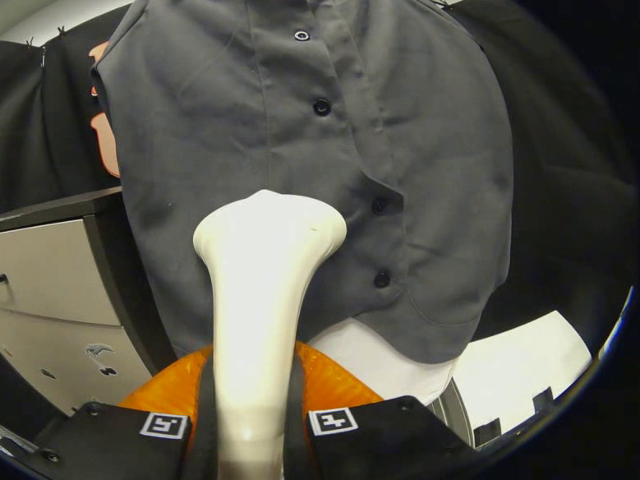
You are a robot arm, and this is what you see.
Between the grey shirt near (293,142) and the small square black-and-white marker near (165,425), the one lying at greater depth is the grey shirt.
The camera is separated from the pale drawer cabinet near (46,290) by 195 millimetres.
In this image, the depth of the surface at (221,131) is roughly 202 millimetres.
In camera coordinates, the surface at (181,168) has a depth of 202 millimetres.
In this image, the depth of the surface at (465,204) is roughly 229 millimetres.
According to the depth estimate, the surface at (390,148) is 223 millimetres from the camera.
